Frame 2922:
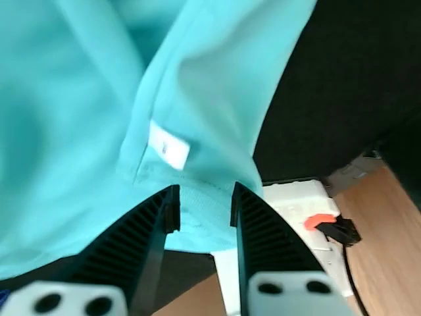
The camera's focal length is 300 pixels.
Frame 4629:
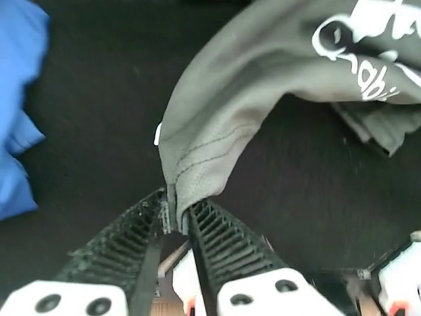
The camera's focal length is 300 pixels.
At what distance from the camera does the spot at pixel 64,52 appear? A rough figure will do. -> 23 centimetres
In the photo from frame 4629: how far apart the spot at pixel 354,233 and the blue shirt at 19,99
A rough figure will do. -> 30 centimetres
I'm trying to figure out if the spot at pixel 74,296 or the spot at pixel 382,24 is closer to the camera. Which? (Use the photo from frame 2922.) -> the spot at pixel 74,296
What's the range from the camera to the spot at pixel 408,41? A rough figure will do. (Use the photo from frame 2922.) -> 14 centimetres
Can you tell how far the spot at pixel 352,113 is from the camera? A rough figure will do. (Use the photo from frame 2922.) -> 18 centimetres
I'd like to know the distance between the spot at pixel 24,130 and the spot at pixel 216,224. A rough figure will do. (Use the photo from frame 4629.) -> 21 centimetres
